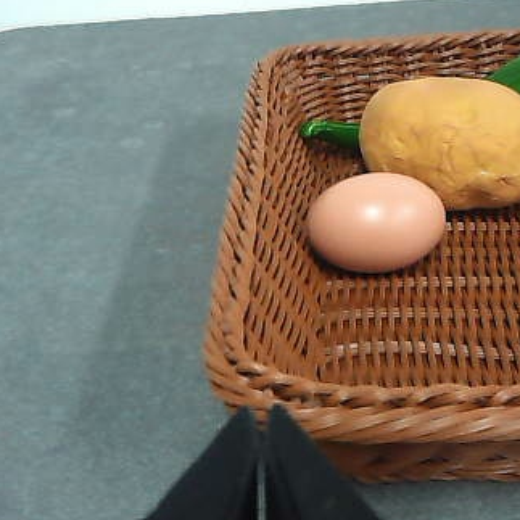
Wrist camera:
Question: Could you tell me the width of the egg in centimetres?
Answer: Around 5.9 cm, I'd say.

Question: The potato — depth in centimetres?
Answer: I'd say 32.4 cm.

